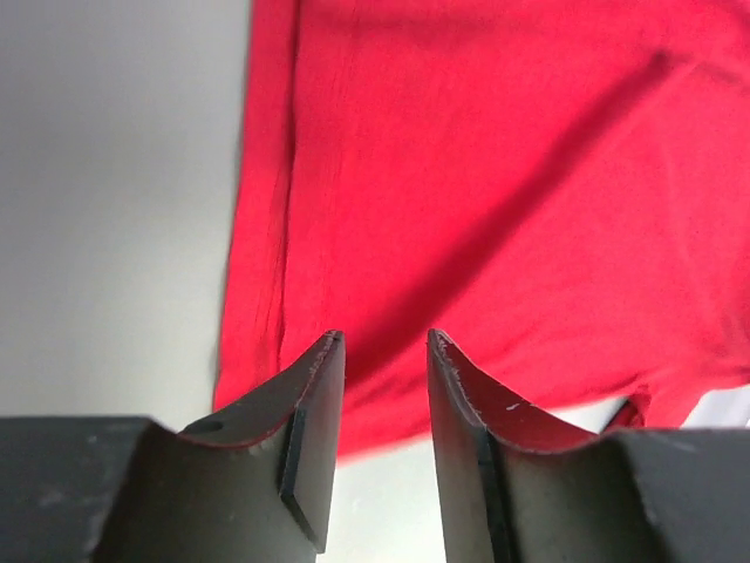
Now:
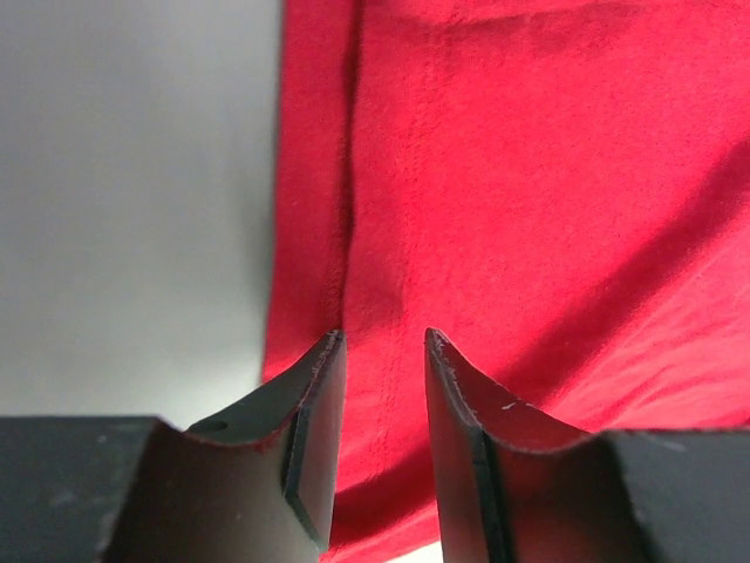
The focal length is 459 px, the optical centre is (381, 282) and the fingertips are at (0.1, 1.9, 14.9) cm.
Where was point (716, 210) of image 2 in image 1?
[561, 168]
